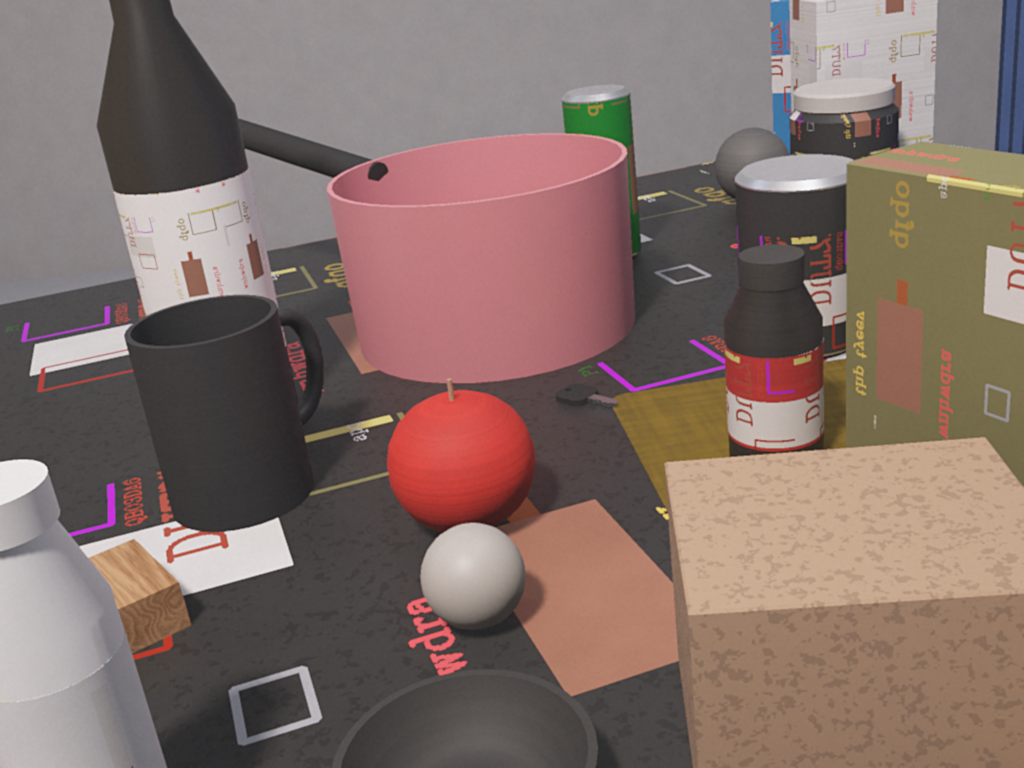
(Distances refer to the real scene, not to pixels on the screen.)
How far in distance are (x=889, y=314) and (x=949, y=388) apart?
36 mm

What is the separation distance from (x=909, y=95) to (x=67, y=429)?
701 millimetres

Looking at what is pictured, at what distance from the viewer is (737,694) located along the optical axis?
1.027 ft

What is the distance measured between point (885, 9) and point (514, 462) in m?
0.592

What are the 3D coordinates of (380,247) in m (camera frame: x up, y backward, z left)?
(0.084, -0.675, 0.080)

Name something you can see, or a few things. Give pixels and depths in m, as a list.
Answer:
- key (583,396): 0.642 m
- mug (227,408): 0.529 m

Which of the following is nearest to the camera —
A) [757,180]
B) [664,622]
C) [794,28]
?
[664,622]

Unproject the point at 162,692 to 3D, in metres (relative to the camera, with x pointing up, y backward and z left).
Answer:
(-0.122, -0.438, 0.139)

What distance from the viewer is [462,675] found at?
38.7 cm

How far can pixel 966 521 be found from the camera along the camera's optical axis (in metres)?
0.328

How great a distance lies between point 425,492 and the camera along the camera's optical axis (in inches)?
19.39

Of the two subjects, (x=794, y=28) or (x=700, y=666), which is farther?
(x=794, y=28)

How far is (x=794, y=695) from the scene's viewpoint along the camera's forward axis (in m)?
0.312

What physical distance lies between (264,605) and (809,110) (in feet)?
1.895

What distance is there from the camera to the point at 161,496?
59.7cm

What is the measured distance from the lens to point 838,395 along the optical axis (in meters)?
0.612

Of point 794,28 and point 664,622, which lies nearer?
point 664,622

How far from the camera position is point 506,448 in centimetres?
49.5
